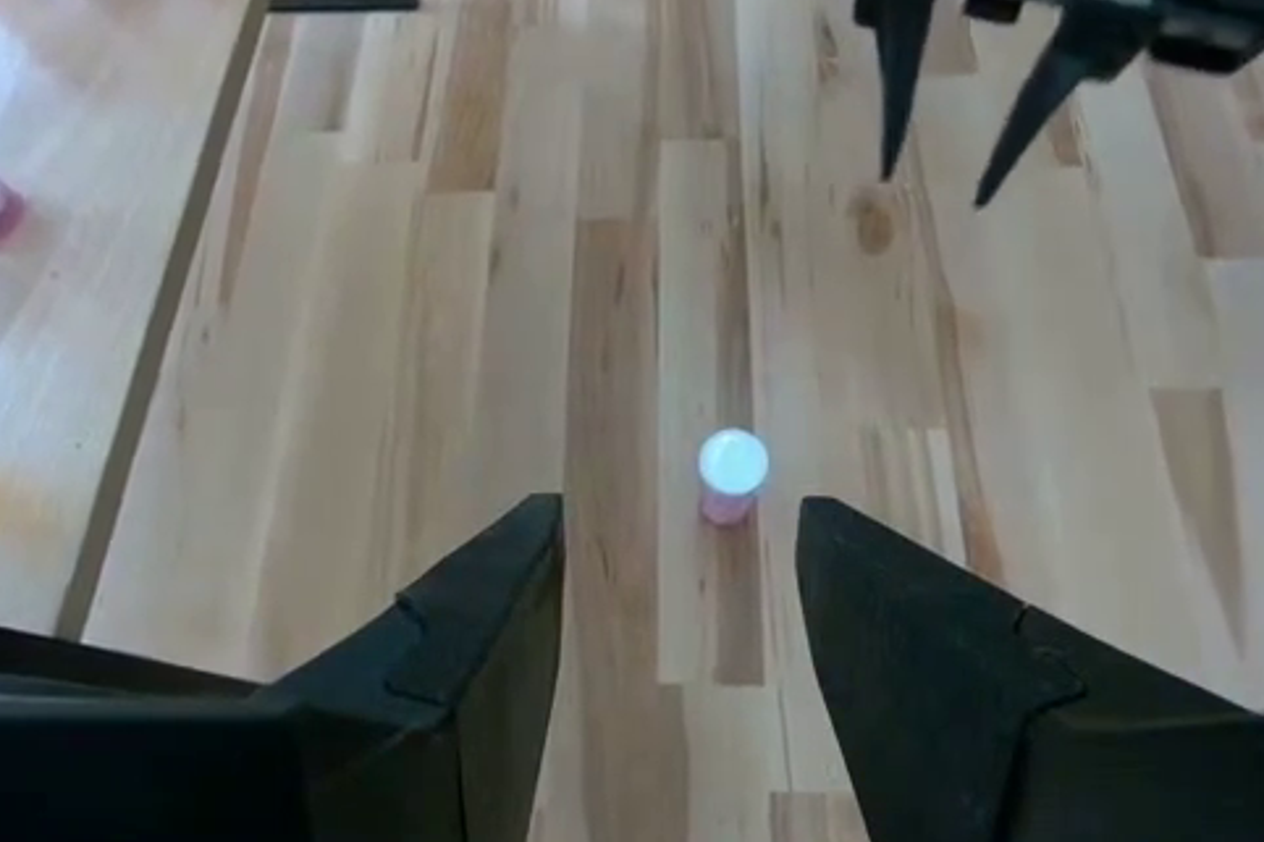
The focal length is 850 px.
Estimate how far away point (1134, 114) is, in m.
0.45
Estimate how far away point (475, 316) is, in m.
0.42
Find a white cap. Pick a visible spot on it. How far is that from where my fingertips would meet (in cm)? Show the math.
Where the fingertips would meet: at (697, 538), depth ≈ 11.0 cm
White cap: at (732, 462), depth ≈ 32.7 cm
Forward = object depth - fingertip depth = 32.7 - 11.0 = 21.7 cm
Right of the fingertips ≈ 3.4 cm
Down from the fingertips ≈ 0.9 cm
Straight-line distance = √(forward² + right² + down²) = √(21.7² + 3.4² + 0.9²) = 22.0 cm
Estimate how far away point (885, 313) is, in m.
0.41
